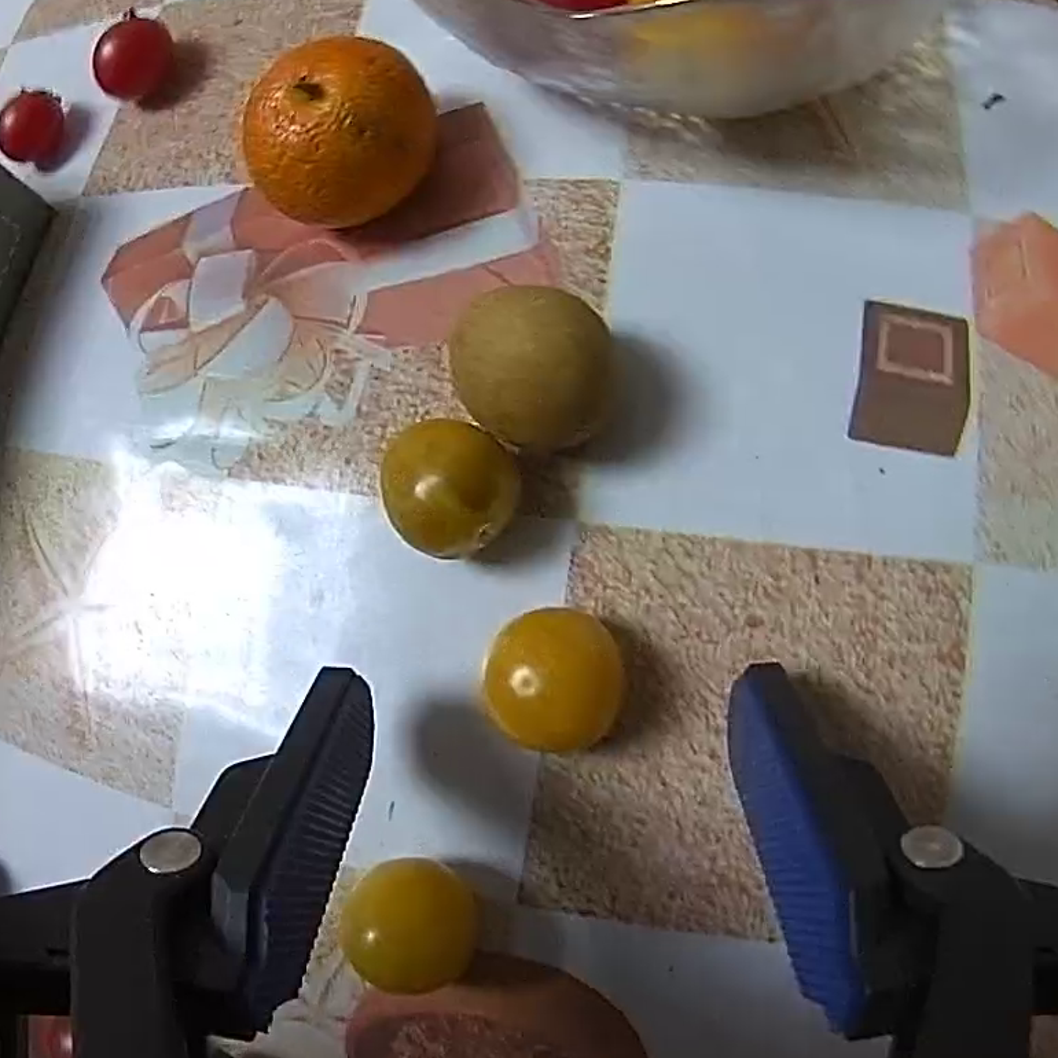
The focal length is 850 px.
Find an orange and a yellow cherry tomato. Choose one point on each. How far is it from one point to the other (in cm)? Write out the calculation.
Orange: at (342, 122), depth ≈ 13.2 cm
Yellow cherry tomato: at (555, 680), depth ≈ 11.4 cm
Offset in the image plane ≈ 9.5 cm
Depth offset = 13.2 - 11.4 = 1.8 cm
Straight-line distance = √(offset in the image plane² + depth offset²) = √(9.5² + 1.8²) = 9.7 cm
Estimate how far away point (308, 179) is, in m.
0.136
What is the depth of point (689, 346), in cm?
14.0
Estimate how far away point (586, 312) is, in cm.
12.2
